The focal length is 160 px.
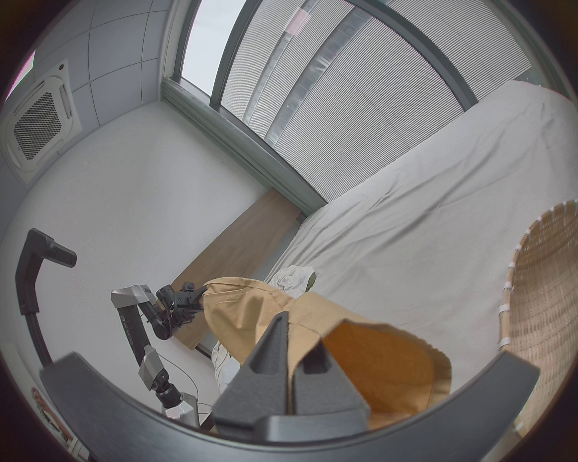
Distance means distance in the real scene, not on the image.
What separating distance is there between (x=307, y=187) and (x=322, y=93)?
0.791 m

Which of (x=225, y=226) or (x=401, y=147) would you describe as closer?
(x=401, y=147)

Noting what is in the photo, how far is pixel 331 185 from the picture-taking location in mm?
1358

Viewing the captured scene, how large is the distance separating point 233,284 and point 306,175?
1355 millimetres

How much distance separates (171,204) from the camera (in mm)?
1092

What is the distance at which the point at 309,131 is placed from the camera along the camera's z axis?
3.740 feet

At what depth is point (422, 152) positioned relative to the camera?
580mm

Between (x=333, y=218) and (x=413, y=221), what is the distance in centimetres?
60.1

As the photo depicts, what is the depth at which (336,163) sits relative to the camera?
3.948ft

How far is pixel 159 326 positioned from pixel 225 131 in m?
1.588

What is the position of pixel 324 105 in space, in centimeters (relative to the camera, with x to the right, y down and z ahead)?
(26.3, -91.9, 93.8)

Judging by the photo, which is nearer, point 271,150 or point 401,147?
point 401,147

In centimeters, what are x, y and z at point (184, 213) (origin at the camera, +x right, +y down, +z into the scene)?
(-85.1, -14.9, 112.7)

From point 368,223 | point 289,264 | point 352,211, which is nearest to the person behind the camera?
point 368,223

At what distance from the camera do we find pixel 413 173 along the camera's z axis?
0.536 meters

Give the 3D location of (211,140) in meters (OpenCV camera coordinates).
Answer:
(-0.857, -1.009, 1.478)

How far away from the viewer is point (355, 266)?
470 millimetres

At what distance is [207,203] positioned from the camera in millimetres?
1260

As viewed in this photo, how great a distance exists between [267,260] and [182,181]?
1.045 m

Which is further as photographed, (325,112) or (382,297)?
(325,112)

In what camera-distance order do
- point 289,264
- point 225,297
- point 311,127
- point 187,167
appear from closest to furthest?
point 225,297 < point 289,264 < point 311,127 < point 187,167

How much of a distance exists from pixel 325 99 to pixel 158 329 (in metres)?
1.507

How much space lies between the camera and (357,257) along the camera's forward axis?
0.496 m
